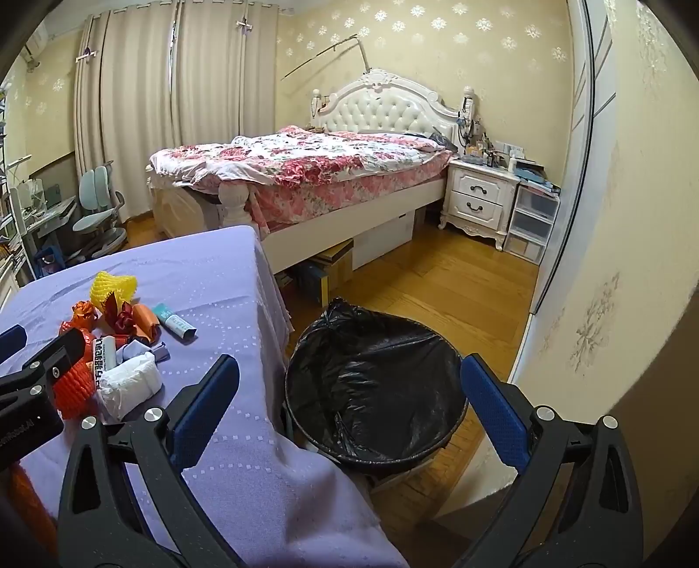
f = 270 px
### Quick one: depth of the surface at <444, 319>?
(a) 78.3 inches
(b) 15.7 inches
(c) 26.9 inches
(d) 45.9 inches
d

### Is the surface at <235, 134> nearer the camera than the surface at <333, 364> is?
(a) No
(b) Yes
a

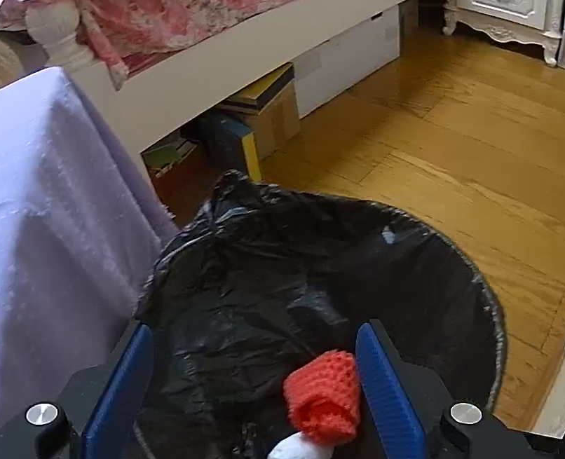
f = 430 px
### Quick one: depth of the surface at <121, 228>?
(a) 15.8 inches
(b) 27.1 inches
a

### Is the surface at <423, 344> nearer the camera than the surface at <411, 112> is?
(a) Yes
(b) No
a

